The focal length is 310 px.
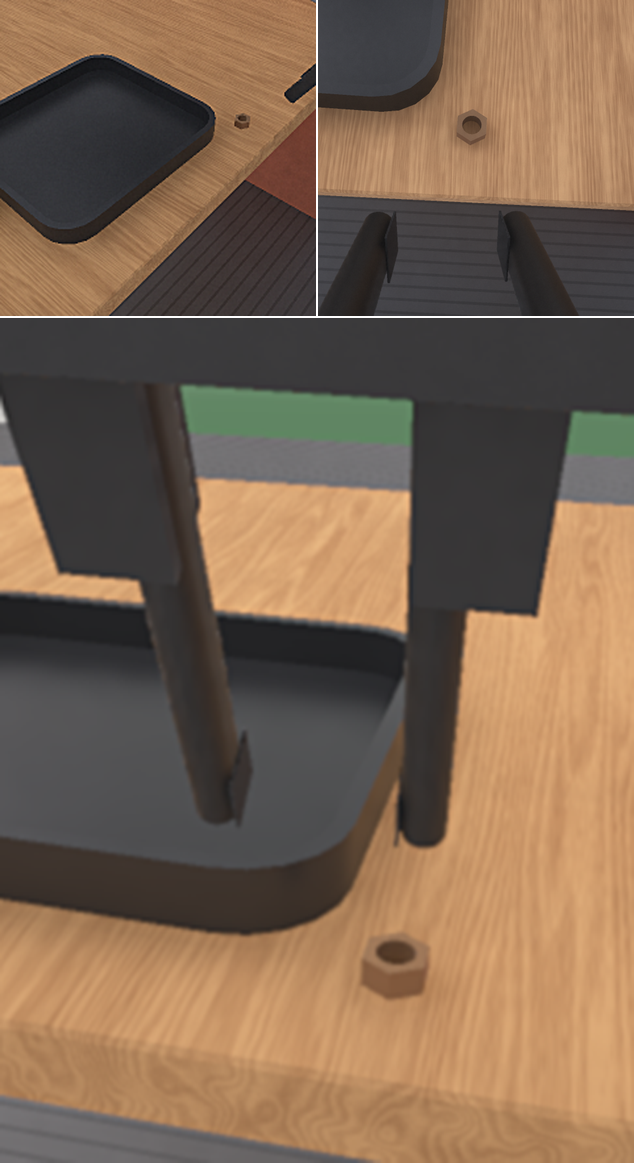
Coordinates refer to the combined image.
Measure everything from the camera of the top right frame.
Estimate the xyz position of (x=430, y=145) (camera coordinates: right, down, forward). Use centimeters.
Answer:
(-3.1, -0.9, 21.0)

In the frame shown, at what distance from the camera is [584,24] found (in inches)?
9.37

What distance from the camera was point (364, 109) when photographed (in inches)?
8.32

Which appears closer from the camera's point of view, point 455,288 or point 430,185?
point 430,185

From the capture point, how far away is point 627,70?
23.1cm

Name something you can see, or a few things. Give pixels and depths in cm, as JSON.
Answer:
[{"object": "nut", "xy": [471, 118], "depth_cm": 21.0}]

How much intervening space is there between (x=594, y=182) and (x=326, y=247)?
852mm

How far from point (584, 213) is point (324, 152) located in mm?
848

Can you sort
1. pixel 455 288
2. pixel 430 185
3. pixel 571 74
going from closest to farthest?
pixel 430 185 < pixel 571 74 < pixel 455 288

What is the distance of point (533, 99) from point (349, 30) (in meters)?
0.141

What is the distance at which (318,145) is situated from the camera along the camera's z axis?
206mm

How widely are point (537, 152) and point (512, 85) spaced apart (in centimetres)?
5.1

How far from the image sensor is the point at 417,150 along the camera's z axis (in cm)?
20.9

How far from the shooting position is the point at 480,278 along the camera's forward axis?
869 millimetres

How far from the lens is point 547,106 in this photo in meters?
0.222

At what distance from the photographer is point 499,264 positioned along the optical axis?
880 mm

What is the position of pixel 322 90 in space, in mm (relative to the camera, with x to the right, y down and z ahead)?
(-95, -41, 188)
